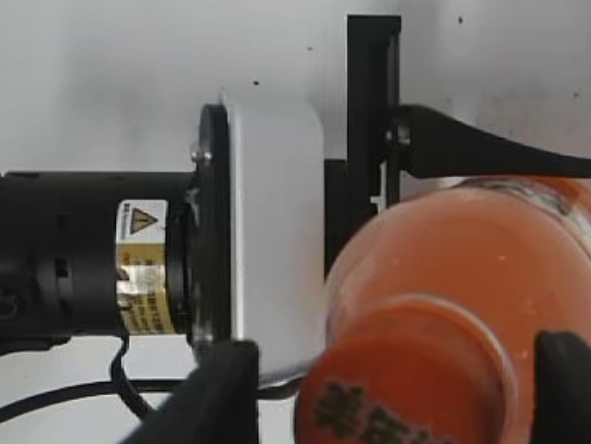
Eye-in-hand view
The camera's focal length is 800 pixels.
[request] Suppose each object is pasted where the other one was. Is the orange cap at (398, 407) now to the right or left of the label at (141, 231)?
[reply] Left
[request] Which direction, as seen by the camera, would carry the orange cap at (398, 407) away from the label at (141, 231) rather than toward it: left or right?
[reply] Right
